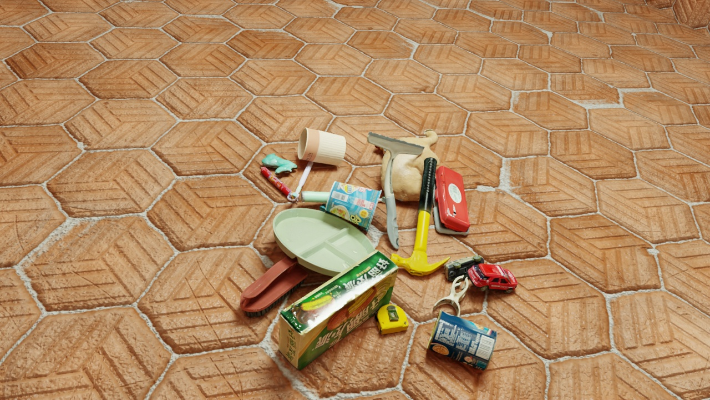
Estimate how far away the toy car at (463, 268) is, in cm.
108.9
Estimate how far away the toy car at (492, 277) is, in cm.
105.9
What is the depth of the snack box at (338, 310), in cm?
92.9
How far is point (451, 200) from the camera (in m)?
1.219
